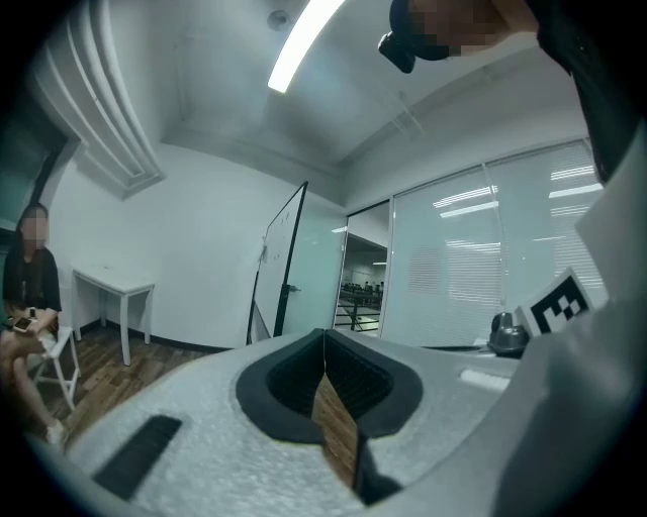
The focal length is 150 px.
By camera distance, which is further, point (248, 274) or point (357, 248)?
point (357, 248)

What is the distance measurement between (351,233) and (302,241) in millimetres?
926

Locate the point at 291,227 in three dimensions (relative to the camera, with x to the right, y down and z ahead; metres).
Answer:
(-0.172, -0.153, 0.804)

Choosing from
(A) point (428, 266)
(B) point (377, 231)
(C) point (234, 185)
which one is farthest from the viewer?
(B) point (377, 231)

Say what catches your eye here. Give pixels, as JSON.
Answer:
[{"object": "board", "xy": [278, 267]}]

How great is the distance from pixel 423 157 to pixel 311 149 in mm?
1904

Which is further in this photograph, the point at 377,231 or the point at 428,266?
the point at 377,231

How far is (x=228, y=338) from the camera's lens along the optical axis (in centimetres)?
163.6

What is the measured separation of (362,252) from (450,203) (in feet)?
5.384

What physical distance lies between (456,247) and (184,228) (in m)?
2.913

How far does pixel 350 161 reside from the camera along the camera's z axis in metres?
2.814

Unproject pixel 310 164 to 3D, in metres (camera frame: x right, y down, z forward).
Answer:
(-0.226, -1.640, 2.476)

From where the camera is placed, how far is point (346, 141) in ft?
7.575

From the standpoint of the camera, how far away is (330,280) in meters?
2.384

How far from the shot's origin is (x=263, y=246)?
1925 mm

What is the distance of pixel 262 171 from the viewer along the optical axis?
79.72 inches

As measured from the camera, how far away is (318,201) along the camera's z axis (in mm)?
2409

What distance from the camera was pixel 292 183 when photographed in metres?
2.254
